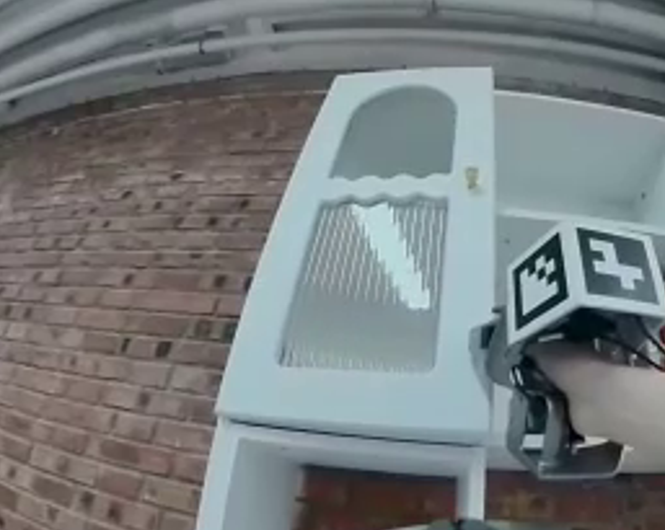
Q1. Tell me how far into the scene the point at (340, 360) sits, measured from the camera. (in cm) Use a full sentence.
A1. The point at (340, 360) lies at roughly 42.8 cm from the camera.

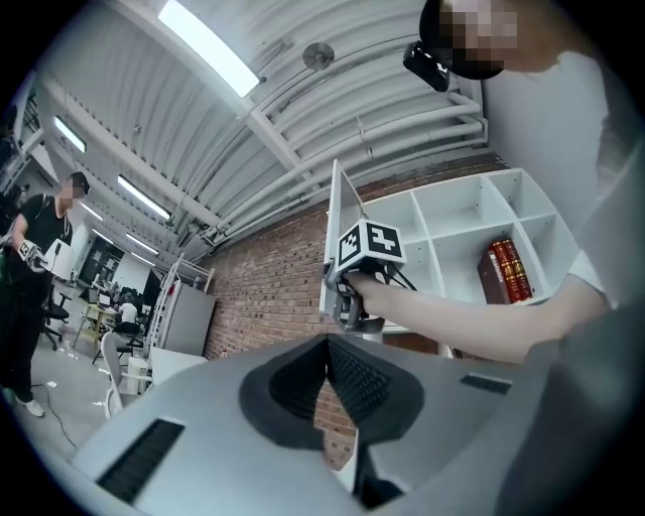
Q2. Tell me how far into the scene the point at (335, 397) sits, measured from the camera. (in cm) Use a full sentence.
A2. The point at (335, 397) lies at roughly 67.8 cm from the camera.

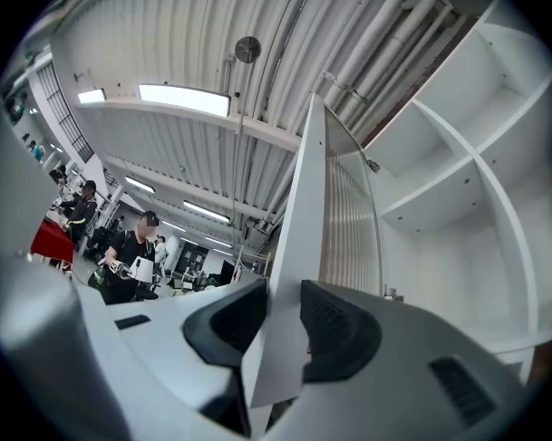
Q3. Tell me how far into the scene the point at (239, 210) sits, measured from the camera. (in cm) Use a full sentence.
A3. The point at (239, 210) lies at roughly 316.4 cm from the camera.

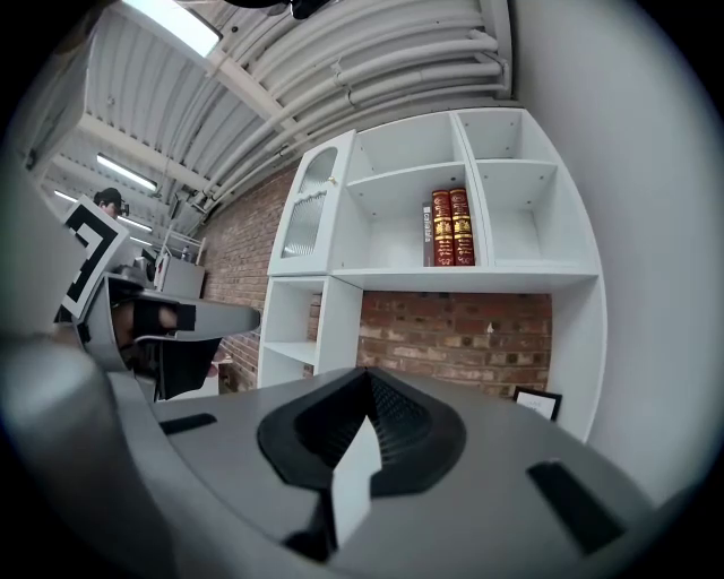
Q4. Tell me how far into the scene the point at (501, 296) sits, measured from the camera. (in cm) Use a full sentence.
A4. The point at (501, 296) lies at roughly 52.6 cm from the camera.

